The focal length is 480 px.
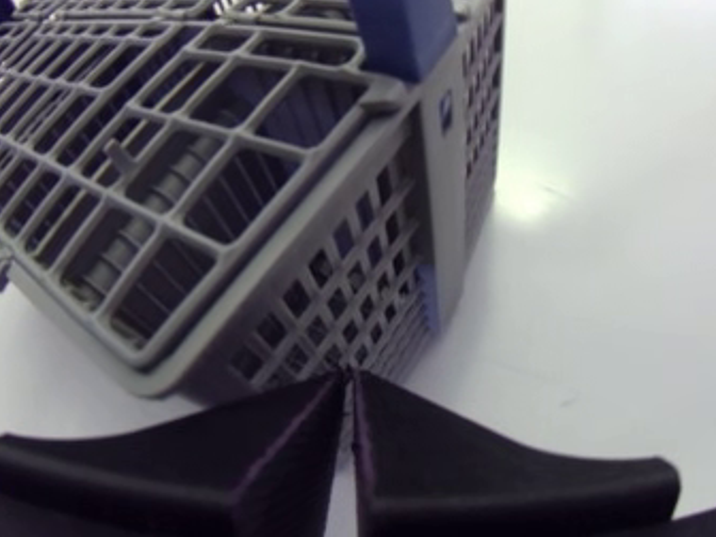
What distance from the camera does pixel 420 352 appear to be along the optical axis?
17.7cm

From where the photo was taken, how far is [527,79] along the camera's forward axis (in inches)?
9.62

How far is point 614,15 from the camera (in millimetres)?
266

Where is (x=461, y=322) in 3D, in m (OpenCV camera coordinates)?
(0.040, 0.021, 0.182)

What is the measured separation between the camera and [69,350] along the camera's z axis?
21.0cm

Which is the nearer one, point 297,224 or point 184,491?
point 184,491

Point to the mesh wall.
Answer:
[220, 160]

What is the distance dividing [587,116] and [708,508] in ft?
0.639

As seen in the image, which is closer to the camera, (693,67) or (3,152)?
(3,152)

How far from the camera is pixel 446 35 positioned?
0.304ft

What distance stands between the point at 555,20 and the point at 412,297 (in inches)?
9.57

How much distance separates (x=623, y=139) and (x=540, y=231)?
76 millimetres

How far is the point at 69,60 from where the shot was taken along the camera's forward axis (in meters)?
0.127

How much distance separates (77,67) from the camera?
12.1 centimetres

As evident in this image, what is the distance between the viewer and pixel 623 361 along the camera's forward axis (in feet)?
0.528

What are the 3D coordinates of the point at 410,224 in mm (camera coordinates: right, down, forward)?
(13, -11, 123)

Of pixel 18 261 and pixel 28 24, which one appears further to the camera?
pixel 28 24

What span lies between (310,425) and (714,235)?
201mm
